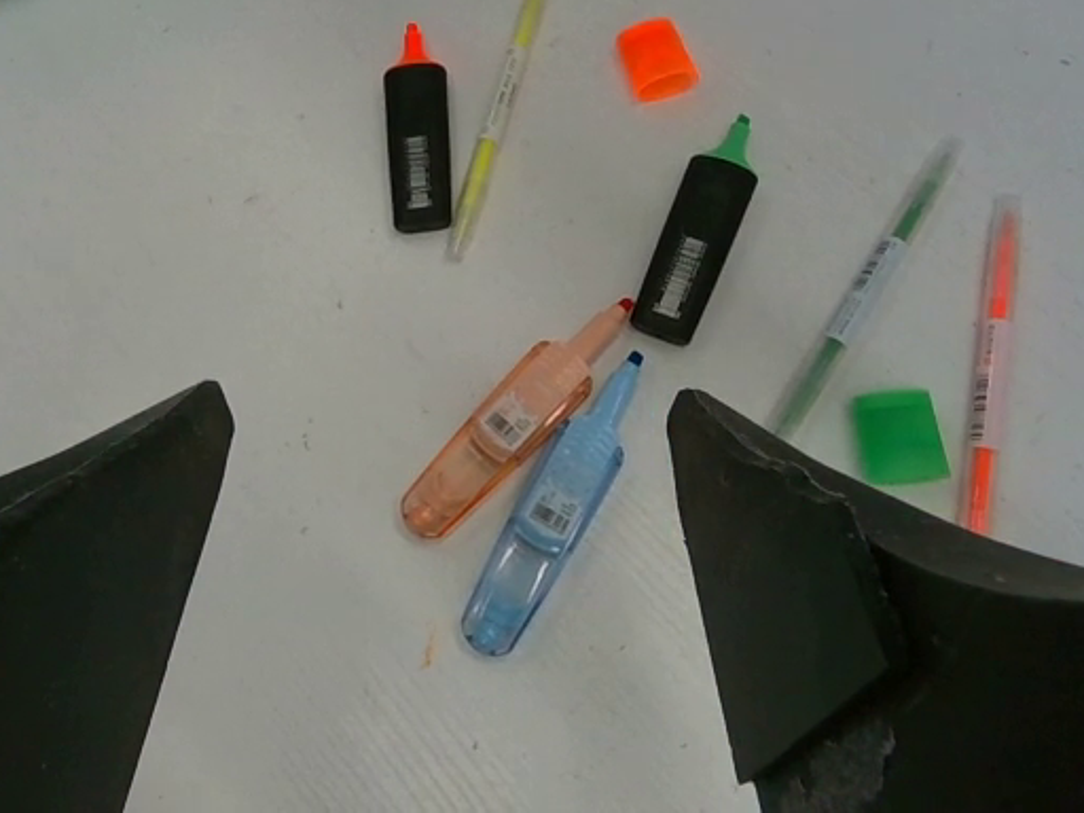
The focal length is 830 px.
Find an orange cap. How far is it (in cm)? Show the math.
Position in the image: (661, 70)
Edges: (644, 21), (671, 97)
Apparent size = sqrt((671 - 644)^2 + (97 - 21)^2) = 81 px
True size ≈ 3.5 cm
Distance from the camera = focal length * true size / apparent size = 830 * 3.5 / 81 = 35.9 cm
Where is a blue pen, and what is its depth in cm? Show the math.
Position in the image: (568, 485)
Edges: (474, 649), (640, 359)
Apparent size = sqrt((640 - 474)^2 + (649 - 359)^2) = 334 px
True size ≈ 11.7 cm
Distance from the camera = focal length * true size / apparent size = 830 * 11.7 / 334 = 29.1 cm
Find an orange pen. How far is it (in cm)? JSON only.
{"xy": [1004, 229], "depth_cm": 31.1}
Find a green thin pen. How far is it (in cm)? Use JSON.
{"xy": [858, 303], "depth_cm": 30.5}
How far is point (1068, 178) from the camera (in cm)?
31.6
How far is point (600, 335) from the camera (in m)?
0.310
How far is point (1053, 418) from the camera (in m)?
0.286
